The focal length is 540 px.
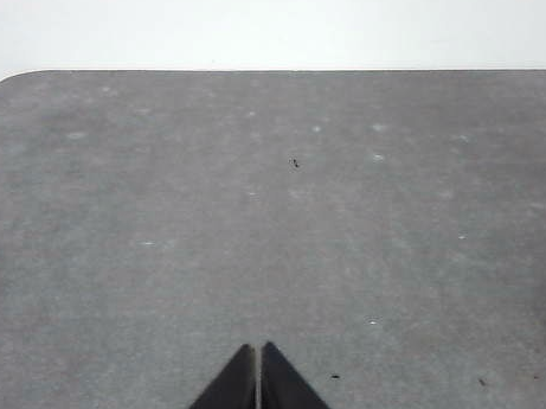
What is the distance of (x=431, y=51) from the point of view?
73.1 centimetres

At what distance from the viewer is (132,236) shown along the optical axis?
1.241ft

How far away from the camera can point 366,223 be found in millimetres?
401

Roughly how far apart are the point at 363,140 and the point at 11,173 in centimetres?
32.3

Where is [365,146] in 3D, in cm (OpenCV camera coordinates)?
(8.9, -5.6, 52.2)

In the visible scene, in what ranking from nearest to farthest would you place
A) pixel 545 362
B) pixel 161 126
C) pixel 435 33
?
1. pixel 545 362
2. pixel 161 126
3. pixel 435 33

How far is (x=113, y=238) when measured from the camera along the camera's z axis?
37.5cm

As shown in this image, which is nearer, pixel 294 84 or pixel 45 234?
pixel 45 234

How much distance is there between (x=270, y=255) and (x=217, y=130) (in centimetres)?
22.4

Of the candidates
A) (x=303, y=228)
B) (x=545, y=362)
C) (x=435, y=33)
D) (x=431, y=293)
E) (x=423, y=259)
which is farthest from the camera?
(x=435, y=33)

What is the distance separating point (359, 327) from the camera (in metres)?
0.303

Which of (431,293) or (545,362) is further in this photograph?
(431,293)

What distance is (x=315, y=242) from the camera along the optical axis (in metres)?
0.377

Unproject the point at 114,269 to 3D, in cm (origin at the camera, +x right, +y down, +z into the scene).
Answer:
(-10.3, 4.2, 34.4)

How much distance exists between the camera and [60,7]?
2.203 ft

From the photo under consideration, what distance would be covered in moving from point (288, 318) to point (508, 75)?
22.11 inches

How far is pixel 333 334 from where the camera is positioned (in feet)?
0.976

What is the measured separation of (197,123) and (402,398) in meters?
0.380

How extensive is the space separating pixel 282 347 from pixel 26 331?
0.143 metres

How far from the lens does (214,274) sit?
0.343 m

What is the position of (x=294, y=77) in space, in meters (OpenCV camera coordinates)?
(0.027, -0.163, 0.702)

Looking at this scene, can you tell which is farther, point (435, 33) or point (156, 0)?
point (435, 33)

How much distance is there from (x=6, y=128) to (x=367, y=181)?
1.195ft
